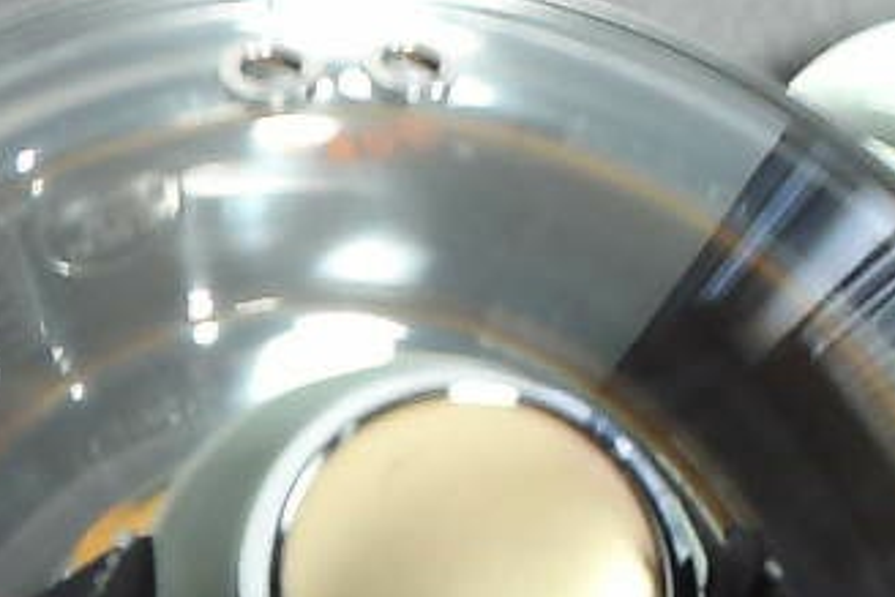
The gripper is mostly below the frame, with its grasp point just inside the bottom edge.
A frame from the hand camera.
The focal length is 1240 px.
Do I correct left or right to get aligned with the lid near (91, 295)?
Left.
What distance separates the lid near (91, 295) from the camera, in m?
About 0.227 meters.
